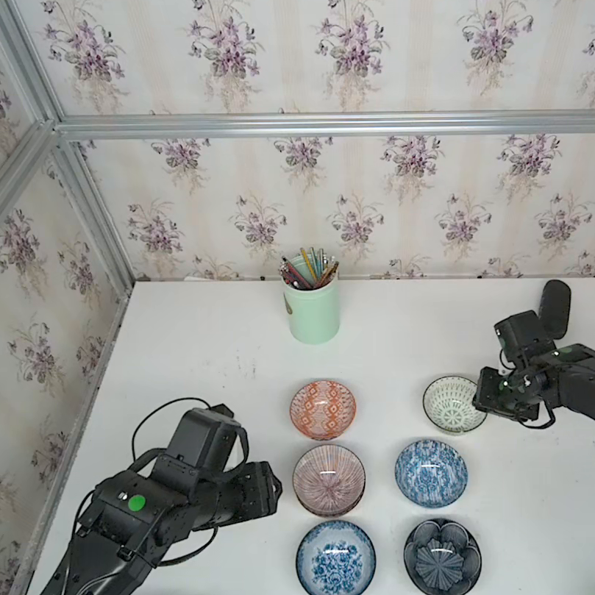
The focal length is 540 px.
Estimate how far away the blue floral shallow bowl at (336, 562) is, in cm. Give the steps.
True size ≈ 12.6 cm
Edges: (294, 562), (378, 562)
Size in the image = 378 − 294 = 84 px
Distance = focal length × true size ÷ size in the image = 540 × 12.6 ÷ 84 = 81.0 cm
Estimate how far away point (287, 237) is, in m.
1.19
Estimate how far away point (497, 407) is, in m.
0.84
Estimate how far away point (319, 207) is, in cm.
113.8
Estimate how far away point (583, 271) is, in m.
1.27
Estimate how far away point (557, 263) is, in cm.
125.7
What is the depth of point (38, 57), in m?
0.88
